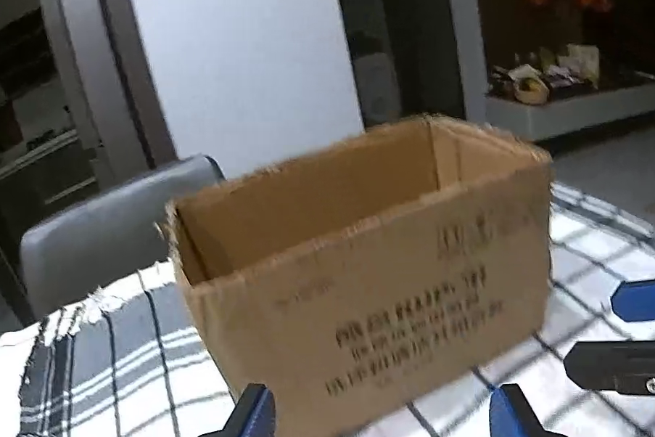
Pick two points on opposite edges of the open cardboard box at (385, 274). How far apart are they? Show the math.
Physical size ≈ 20.5 cm
Opposite edges: (332, 144), (433, 390)
Size in pixels = sqrt((433 - 332)^2 + (390 - 144)^2) = 266 px
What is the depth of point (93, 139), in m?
1.25
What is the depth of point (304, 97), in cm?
127.8
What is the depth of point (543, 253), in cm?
29.6
